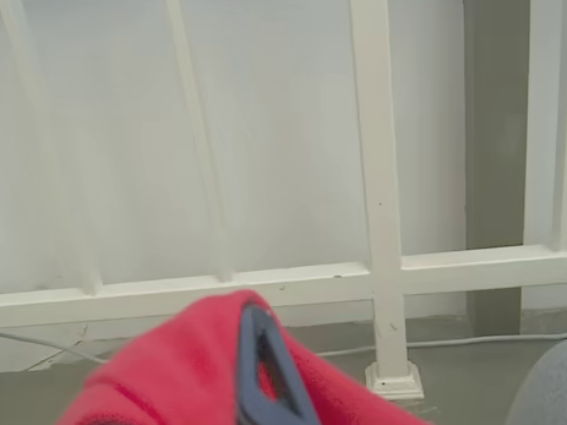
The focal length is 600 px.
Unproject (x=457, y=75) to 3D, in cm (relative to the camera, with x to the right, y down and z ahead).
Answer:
(24.5, -19.2, 91.2)

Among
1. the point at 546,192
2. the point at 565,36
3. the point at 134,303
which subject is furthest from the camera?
the point at 546,192

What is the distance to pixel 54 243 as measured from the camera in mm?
1035

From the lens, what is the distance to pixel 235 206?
39.04 inches

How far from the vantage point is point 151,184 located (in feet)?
3.25

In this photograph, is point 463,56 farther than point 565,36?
Yes

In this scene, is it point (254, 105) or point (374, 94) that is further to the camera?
point (254, 105)

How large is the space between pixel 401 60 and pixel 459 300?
39.3 centimetres

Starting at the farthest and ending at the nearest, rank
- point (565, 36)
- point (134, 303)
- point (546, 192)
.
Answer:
point (546, 192)
point (134, 303)
point (565, 36)

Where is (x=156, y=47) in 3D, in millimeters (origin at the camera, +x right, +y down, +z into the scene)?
(-191, -247, 914)

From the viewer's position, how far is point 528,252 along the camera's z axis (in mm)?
742

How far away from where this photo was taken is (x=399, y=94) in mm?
925

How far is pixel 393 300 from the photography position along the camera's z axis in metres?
0.76

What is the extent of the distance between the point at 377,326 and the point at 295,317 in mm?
270

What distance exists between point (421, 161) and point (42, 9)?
2.029ft

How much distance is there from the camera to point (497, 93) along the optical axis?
0.86m

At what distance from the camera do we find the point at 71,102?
951 millimetres

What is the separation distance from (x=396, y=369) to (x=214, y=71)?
1.652 ft

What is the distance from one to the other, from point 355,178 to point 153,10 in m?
0.39

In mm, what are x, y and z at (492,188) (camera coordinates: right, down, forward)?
(295, -32, 899)

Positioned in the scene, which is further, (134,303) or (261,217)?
(261,217)

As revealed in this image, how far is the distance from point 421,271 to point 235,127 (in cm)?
37.5

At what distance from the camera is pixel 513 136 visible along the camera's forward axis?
0.87 m
